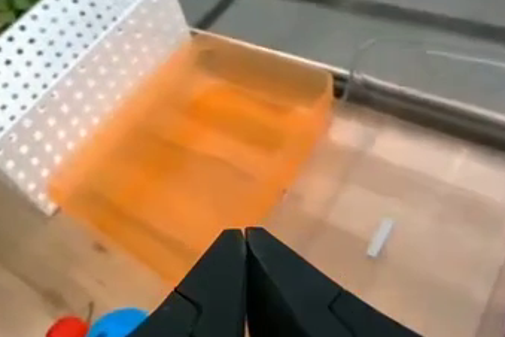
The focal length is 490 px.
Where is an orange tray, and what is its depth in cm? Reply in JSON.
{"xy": [183, 169], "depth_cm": 53.4}
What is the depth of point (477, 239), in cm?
40.2
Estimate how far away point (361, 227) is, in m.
0.438
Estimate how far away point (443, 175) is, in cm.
44.4
